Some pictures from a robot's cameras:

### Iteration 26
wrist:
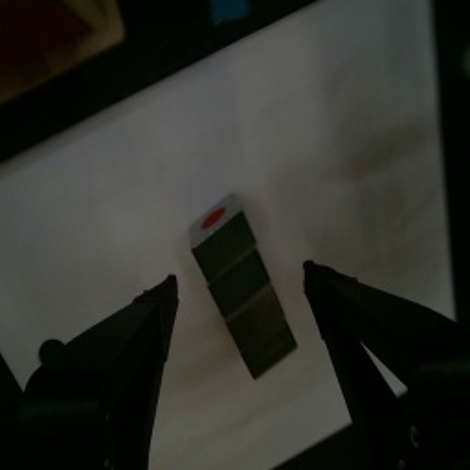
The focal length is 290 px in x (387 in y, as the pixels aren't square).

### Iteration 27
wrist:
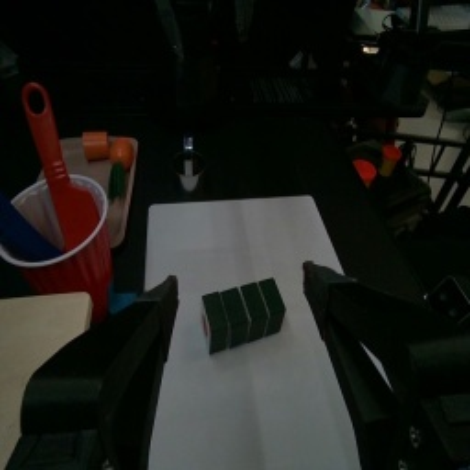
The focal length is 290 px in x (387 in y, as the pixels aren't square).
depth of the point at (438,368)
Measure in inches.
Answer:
3 inches
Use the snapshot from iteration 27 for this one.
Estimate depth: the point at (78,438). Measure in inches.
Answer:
3 inches
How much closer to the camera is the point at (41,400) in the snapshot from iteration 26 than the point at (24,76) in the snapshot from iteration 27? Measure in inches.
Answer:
21 inches
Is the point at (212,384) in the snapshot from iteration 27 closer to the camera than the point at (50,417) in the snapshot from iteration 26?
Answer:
no
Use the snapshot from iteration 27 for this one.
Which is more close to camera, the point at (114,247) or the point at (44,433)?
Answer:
the point at (44,433)
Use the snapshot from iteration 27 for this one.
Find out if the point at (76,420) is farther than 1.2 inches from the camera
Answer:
yes
